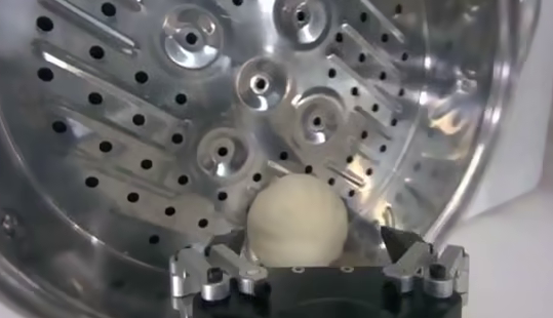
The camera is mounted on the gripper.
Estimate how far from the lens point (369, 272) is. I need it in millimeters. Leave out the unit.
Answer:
151
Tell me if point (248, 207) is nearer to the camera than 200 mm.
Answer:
No.
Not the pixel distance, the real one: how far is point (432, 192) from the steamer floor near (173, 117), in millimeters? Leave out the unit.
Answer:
187
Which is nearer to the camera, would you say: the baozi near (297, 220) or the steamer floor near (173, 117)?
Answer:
steamer floor
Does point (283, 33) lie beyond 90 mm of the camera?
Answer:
Yes.
